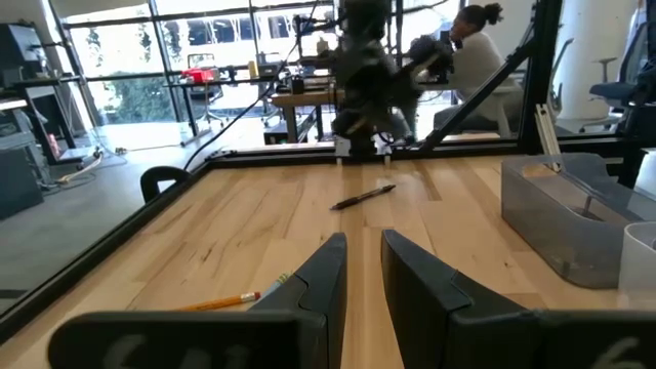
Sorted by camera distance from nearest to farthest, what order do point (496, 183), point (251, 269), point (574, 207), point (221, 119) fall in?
point (251, 269) → point (574, 207) → point (496, 183) → point (221, 119)

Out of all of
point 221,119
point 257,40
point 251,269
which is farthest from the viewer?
point 221,119

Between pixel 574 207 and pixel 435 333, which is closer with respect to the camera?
pixel 435 333

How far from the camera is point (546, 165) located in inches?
19.14

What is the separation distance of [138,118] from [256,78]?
1.654 m

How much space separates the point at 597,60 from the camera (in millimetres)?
3558

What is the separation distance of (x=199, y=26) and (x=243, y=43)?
502 millimetres

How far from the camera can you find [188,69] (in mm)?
3628

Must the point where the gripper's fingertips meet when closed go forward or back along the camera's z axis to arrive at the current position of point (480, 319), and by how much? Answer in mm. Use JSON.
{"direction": "back", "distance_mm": 59}

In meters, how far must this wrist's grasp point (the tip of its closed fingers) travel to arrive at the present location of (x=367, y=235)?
0.359

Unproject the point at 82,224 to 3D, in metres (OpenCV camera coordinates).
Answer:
(-1.926, 0.283, 2.543)

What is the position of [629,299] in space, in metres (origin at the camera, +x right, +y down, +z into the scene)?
(0.261, 0.098, 0.288)

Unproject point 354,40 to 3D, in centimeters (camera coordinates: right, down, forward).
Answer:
(3.0, -19.8, 44.2)

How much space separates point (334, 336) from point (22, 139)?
13.507ft

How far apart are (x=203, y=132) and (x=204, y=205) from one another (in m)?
3.733

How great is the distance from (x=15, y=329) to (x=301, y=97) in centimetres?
137.7

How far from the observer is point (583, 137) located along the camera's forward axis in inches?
28.06

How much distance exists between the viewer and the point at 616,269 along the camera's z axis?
32.1cm

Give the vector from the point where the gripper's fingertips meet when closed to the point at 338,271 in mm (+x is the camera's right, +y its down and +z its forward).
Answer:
(-8, 0, -33)

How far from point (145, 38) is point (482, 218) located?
4286 millimetres

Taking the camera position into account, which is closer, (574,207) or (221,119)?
(574,207)

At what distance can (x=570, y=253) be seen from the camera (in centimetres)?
33.8

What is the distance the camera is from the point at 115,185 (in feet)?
10.766

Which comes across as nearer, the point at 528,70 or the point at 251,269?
the point at 251,269

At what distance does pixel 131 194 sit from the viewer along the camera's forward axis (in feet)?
10.005

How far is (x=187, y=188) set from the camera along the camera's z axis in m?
0.680

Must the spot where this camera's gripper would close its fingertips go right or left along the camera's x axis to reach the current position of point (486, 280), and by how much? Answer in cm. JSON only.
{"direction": "right", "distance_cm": 15.8}
